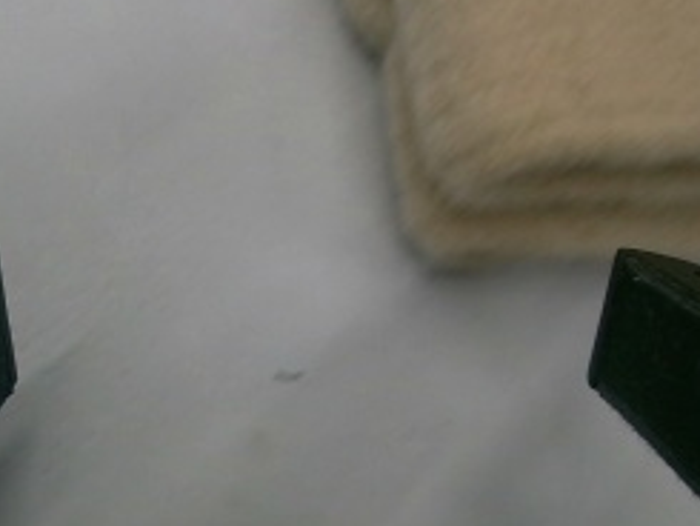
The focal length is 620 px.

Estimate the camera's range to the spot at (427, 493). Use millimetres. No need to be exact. 111 mm
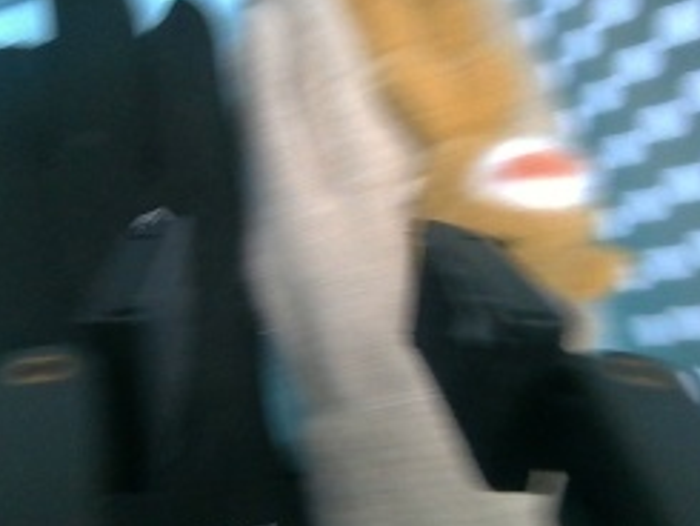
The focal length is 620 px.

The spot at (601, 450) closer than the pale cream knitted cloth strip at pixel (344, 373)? yep
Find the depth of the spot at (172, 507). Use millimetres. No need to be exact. 135 mm
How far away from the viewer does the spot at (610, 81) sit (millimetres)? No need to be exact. 166 mm
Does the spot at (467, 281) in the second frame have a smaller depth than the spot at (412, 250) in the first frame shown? yep
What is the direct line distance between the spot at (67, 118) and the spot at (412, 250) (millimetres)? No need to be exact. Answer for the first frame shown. 80 mm
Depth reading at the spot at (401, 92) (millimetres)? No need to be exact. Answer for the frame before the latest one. 131 mm
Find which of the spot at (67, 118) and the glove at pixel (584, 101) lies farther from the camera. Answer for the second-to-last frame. the spot at (67, 118)
